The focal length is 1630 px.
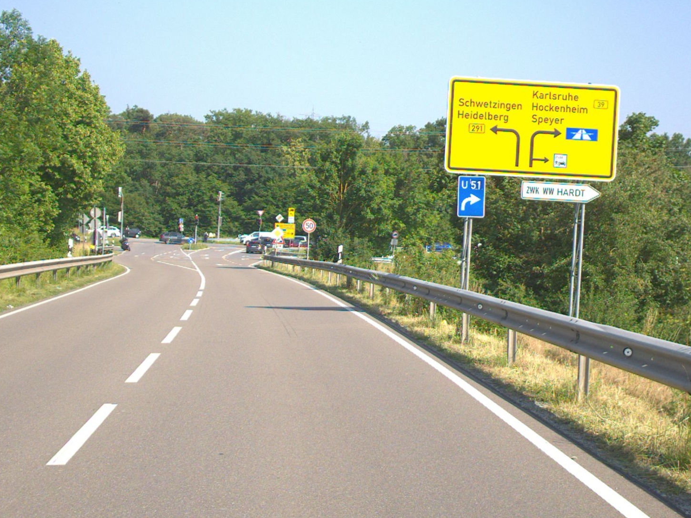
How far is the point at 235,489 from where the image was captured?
969cm

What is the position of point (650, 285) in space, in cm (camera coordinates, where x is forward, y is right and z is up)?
(3549, 668, -57)

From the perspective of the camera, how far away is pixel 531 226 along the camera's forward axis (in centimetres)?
4104

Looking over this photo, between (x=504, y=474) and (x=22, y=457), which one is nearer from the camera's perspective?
(x=504, y=474)

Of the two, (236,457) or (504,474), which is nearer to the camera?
(504,474)

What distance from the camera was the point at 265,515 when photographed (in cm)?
864

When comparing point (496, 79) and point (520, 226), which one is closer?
point (496, 79)

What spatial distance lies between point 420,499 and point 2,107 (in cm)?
4833

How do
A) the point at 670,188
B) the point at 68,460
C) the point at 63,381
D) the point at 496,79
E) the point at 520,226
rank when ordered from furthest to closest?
the point at 520,226 > the point at 670,188 > the point at 496,79 > the point at 63,381 > the point at 68,460

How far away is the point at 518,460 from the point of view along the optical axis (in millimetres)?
10856

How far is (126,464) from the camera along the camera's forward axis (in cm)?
1073

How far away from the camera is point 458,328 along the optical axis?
25.4m

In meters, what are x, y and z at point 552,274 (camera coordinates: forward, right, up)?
(38.87, 4.95, -0.36)

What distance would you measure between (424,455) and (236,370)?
708 centimetres

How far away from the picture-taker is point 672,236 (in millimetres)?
35747

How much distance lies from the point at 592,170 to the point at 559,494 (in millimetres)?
21314

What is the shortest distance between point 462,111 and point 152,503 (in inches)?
851

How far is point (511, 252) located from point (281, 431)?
1200 inches

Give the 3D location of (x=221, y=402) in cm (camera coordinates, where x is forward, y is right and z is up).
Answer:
(1442, -110, -127)

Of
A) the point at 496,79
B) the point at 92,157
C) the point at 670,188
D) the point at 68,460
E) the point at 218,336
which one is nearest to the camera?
the point at 68,460

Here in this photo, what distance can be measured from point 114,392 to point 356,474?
5.75m

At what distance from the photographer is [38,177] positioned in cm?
6412

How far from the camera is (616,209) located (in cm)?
3551
